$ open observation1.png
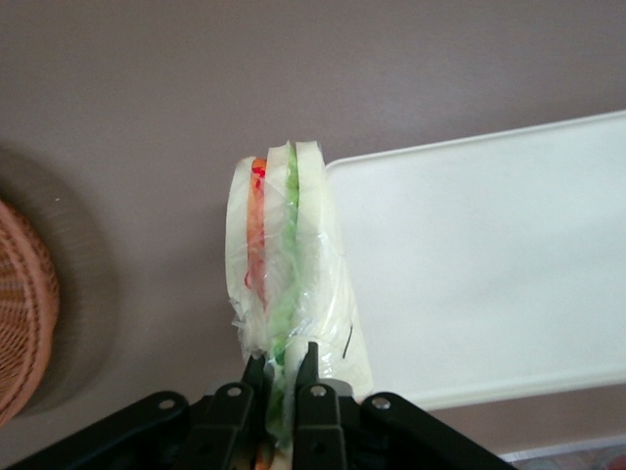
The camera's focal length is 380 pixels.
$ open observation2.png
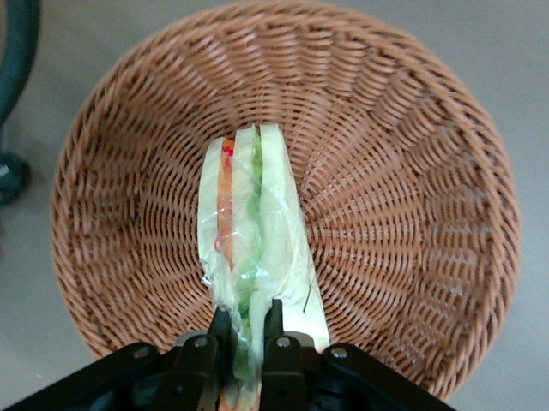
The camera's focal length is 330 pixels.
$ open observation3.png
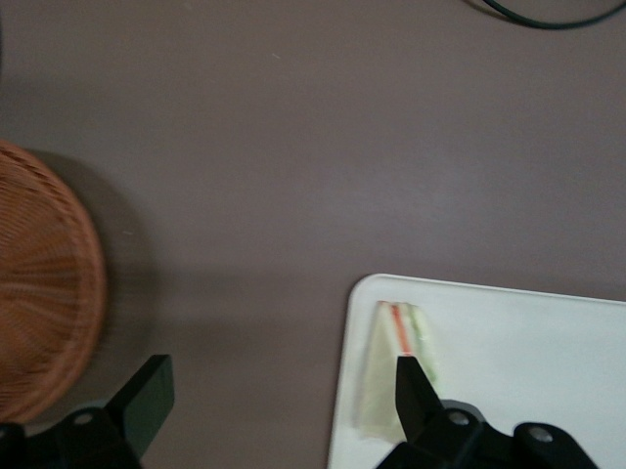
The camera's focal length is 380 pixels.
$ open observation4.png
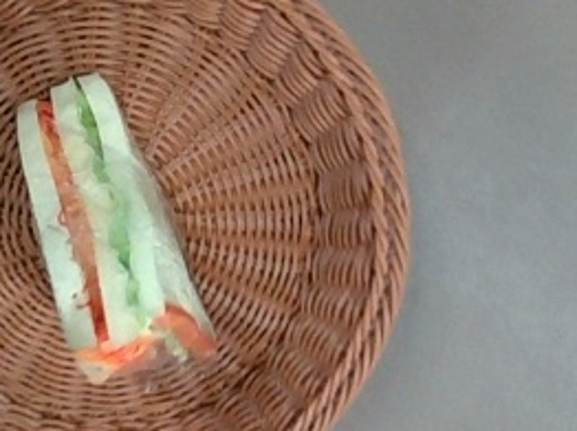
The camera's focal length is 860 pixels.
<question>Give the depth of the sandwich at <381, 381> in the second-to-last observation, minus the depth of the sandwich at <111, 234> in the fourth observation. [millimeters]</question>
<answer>72</answer>
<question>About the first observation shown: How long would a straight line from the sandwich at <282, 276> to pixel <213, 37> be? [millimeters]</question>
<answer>290</answer>
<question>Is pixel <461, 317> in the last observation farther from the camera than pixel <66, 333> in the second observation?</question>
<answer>yes</answer>
